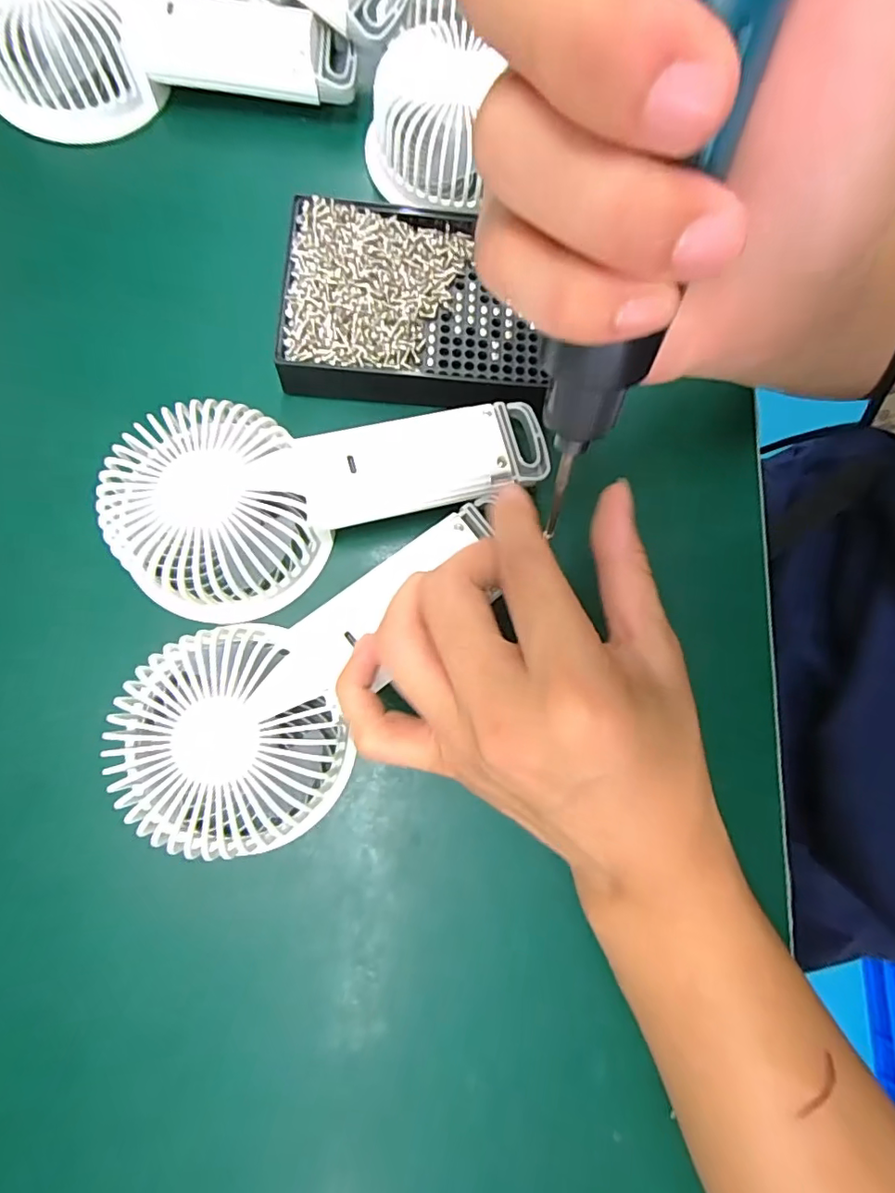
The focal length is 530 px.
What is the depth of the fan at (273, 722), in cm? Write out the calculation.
Edges: (112, 708), (488, 533)
Actual size ≈ 16.7 cm
Size in the image = √((488 − 112)² + (708 − 533)²) = 415 px
Distance = focal length × actual size ÷ size in the image = 530 × 16.7 ÷ 415 = 21.3 cm
